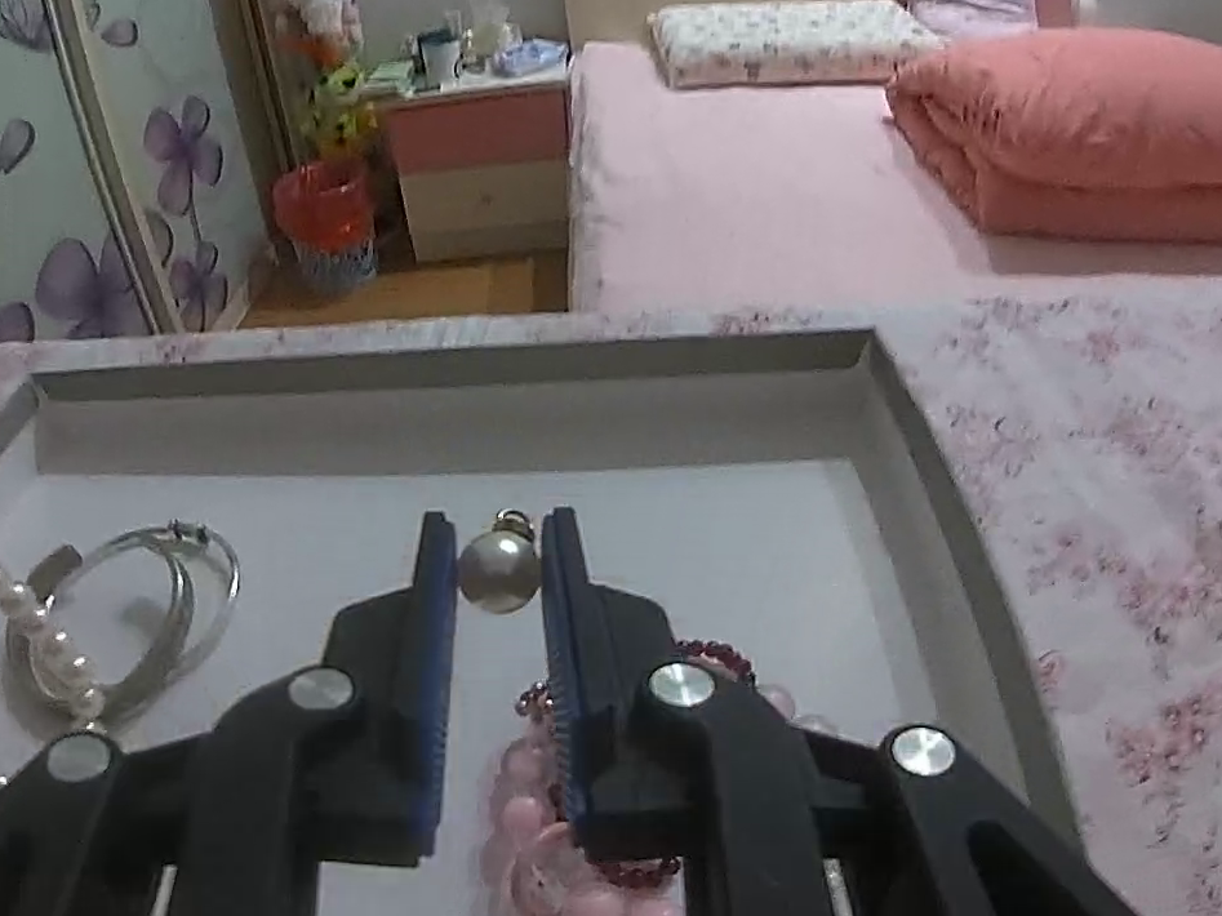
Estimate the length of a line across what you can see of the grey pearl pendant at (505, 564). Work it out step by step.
Real size ≈ 1.4 cm
Edges: (470, 600), (534, 536)
Size in the image = sqrt((534 - 470)^2 + (600 - 536)^2) = 91 px
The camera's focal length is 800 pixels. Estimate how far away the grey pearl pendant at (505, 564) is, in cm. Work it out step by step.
Depth = focal length * real size / size in the image = 800 * 1.4 / 91 = 12.3 cm
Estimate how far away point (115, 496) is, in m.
0.275
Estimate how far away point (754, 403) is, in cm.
25.4
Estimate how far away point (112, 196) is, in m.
1.490
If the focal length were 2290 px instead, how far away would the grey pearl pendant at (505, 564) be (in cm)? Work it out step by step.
Depth = focal length * real size / size in the image = 2290 * 1.4 / 91 = 35.2 cm
